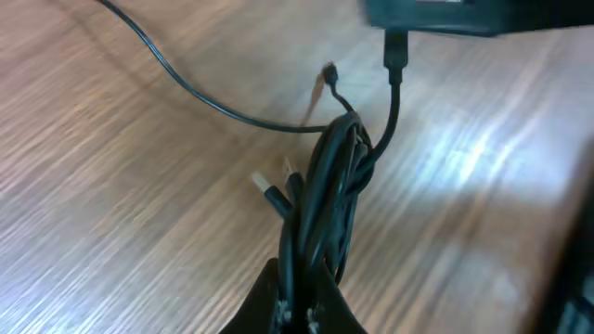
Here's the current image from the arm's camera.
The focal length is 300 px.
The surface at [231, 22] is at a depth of 221 mm.
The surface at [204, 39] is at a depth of 213 mm.
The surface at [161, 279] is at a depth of 179 mm.
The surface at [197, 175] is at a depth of 195 mm.
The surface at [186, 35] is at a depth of 210 mm.
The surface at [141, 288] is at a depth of 175 mm.
